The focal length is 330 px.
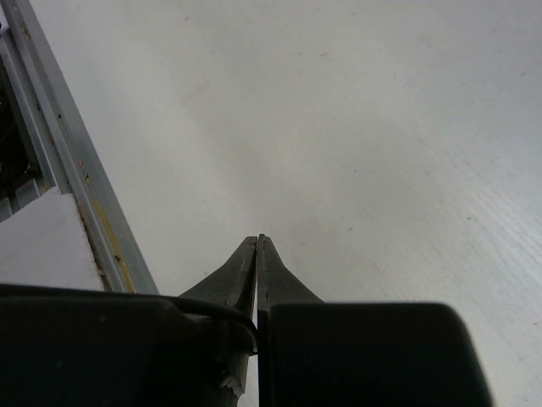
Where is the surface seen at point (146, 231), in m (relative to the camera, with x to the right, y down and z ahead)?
(-0.095, 0.017, 0.253)

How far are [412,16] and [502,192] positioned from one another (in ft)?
0.507

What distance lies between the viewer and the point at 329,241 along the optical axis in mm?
218

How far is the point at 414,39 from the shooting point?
25.1cm

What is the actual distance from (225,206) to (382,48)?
171mm

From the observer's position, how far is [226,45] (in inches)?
11.50

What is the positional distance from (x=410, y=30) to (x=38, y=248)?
34.5 centimetres

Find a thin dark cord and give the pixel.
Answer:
(224, 315)

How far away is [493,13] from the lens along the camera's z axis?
242mm

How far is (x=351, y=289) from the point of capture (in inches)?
8.10

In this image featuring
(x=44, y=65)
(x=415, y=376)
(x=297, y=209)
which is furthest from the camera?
(x=44, y=65)

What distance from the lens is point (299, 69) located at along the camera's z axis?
26.6 centimetres

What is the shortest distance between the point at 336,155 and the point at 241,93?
9.7 centimetres

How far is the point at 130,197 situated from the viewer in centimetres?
26.6

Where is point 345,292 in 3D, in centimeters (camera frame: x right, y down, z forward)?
(4.6, 5.2, 20.6)

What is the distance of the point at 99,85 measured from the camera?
1.033ft

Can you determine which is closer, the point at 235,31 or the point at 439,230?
the point at 439,230
